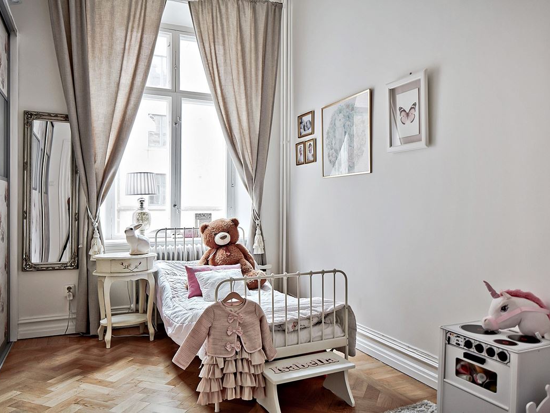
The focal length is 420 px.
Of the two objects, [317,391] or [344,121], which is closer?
[317,391]

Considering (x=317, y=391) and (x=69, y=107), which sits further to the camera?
(x=69, y=107)

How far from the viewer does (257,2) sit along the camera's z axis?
4.44 metres

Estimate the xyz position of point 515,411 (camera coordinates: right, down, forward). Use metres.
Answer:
(1.03, 0.87, 1.77)

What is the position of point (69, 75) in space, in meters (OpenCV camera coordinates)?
(-1.82, -1.15, 3.70)

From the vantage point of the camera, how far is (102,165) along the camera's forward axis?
3.83 m

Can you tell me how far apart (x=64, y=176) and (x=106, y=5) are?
1.62 m

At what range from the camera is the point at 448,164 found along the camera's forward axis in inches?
101

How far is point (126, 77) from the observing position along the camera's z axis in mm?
3927

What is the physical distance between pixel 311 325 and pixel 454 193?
1184 millimetres

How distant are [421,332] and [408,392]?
39 centimetres

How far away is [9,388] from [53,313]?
3.88 ft

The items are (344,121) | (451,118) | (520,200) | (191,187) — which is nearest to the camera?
(520,200)

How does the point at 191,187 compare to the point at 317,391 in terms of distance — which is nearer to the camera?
the point at 317,391

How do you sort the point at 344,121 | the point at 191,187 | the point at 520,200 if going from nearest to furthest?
the point at 520,200, the point at 344,121, the point at 191,187

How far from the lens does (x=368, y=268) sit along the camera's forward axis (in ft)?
10.7

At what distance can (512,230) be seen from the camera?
7.10 ft

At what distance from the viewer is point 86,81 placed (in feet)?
12.3

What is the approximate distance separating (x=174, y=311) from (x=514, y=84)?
98.5 inches

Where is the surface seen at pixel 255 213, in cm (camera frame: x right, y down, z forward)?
(-21, 8, 441)

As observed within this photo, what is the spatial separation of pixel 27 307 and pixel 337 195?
2.90 metres

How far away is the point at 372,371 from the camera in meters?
2.93

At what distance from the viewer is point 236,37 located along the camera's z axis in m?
4.36
